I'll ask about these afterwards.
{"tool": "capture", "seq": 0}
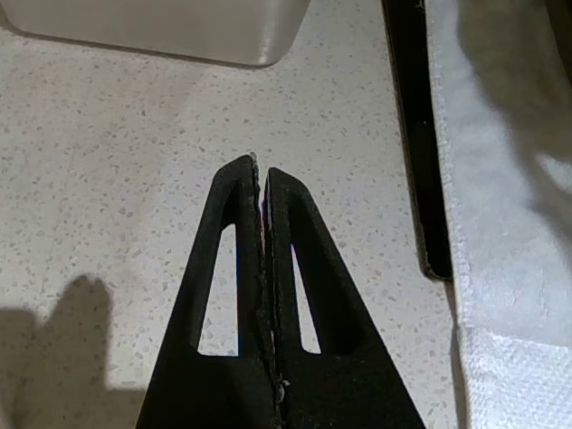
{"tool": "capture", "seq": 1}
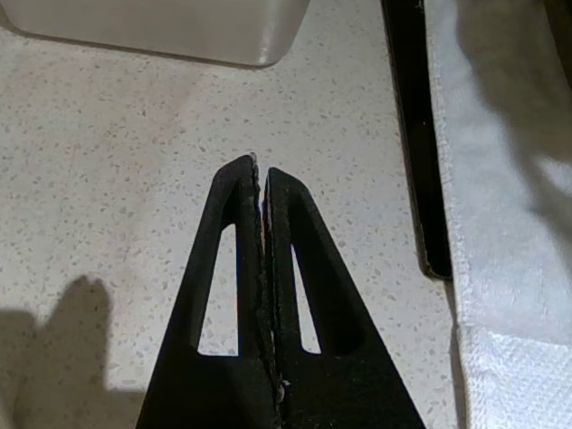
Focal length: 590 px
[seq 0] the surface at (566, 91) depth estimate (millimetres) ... 429
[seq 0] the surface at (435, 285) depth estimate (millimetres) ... 340
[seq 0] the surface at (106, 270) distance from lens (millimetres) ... 311
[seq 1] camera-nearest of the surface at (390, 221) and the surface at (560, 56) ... surface at (390, 221)
